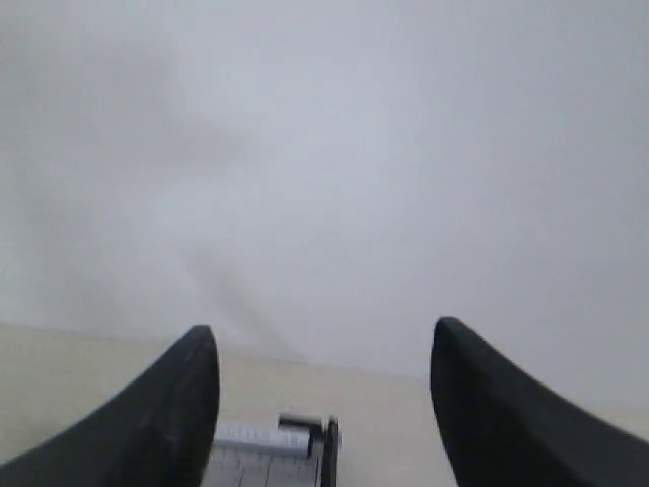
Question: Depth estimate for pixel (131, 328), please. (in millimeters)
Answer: 613 mm

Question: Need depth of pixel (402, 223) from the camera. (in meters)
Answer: 0.517 m

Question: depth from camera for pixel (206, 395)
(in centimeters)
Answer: 10.7 cm

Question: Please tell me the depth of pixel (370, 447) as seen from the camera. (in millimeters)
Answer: 501 mm

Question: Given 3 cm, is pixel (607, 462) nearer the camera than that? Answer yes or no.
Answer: No

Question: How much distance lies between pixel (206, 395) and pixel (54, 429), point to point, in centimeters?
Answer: 48.7 cm

